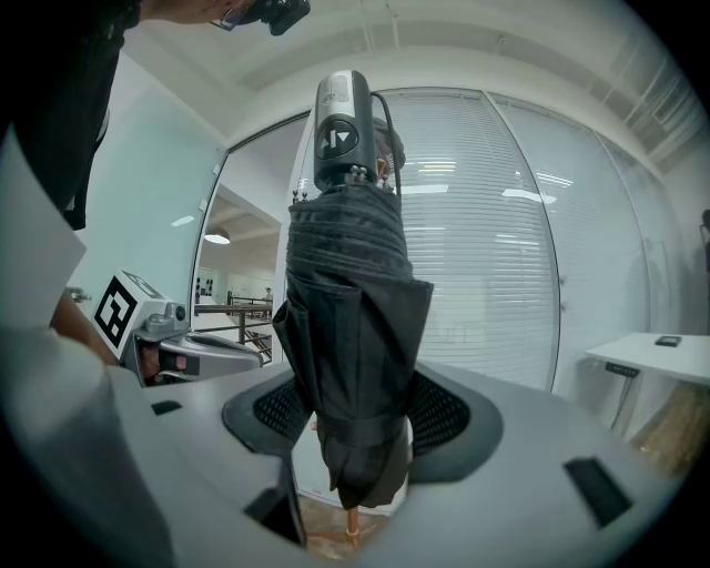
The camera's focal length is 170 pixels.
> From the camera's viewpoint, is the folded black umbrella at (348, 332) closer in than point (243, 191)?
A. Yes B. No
A
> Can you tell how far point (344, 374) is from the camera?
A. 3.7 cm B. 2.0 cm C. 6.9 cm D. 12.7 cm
C
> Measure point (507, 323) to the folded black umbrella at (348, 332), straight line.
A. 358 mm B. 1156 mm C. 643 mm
C
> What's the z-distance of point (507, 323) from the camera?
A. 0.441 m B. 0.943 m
A
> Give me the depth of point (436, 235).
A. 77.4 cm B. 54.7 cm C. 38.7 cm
B
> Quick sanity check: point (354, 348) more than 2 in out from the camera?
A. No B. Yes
B
